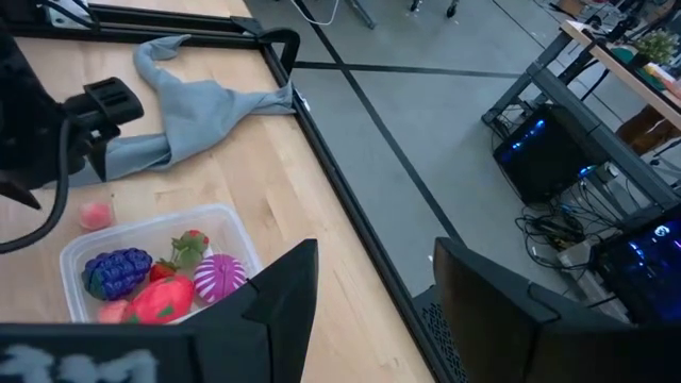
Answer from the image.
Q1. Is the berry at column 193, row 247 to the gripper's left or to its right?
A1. left

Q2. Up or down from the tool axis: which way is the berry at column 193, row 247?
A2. down

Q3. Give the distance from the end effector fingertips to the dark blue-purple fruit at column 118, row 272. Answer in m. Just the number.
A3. 0.327

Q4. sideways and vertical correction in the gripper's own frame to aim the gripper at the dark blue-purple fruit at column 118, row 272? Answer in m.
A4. left 0.229 / down 0.135

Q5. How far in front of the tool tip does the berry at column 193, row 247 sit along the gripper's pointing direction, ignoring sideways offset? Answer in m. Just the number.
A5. 0.250

